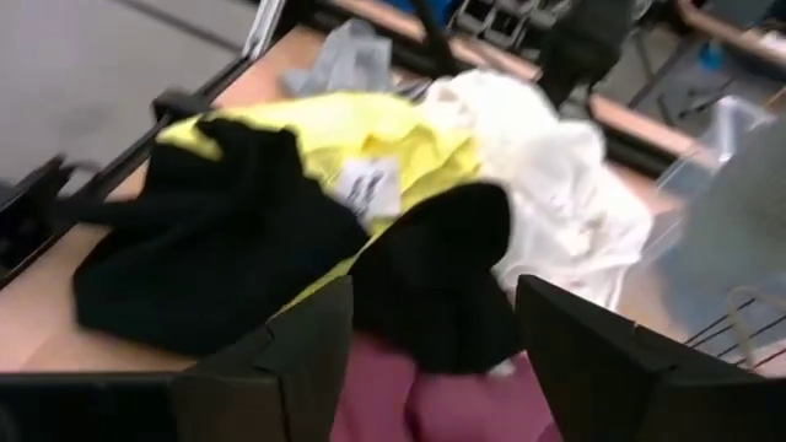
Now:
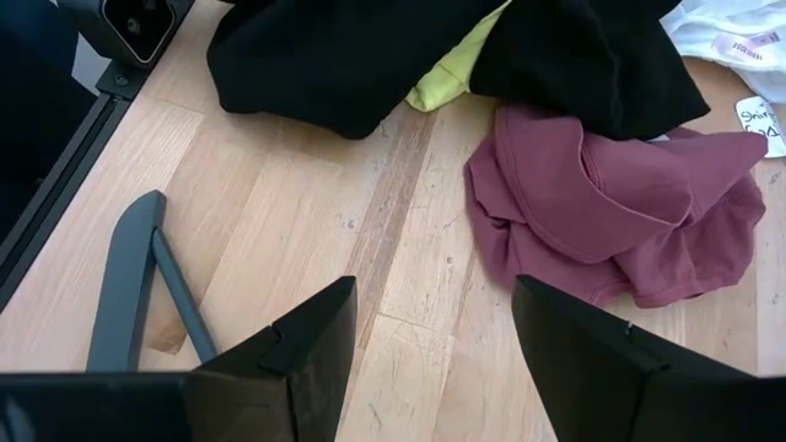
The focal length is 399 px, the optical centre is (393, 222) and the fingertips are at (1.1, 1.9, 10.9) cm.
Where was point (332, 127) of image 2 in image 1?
[181, 350]
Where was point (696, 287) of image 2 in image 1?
out of view
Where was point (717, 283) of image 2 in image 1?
out of view
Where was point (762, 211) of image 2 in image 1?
out of view
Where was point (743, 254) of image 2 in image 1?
out of view
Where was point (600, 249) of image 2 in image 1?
out of view
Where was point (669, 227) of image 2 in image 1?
out of view
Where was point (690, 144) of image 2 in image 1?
[510, 388]
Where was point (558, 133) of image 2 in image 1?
[392, 374]
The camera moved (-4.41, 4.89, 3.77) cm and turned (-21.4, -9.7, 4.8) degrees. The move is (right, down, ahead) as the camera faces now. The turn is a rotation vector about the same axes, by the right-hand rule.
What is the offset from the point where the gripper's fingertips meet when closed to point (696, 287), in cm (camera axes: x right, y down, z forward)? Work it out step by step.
In image 1: out of view, so can't triangulate
Depth ≈ 22.8 cm
Right of the camera ≈ 17.6 cm
Down from the camera ≈ 3.8 cm
From the fingertips = (right, down, depth) - fingertips = (17.6, 3.8, 22.8) - (1.1, 1.9, 10.9) = (16.5, 1.9, 11.9) cm
Between the fingers? no
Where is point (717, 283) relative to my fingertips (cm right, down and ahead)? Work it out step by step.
In image 1: out of view, so can't triangulate
Depth ≈ 23.6 cm
Right of the camera ≈ 19.5 cm
Down from the camera ≈ 3.6 cm
From the fingertips = (right, down, depth) - fingertips = (19.5, 3.6, 23.6) - (1.1, 1.9, 10.9) = (18.4, 1.7, 12.7) cm
Between the fingers? no
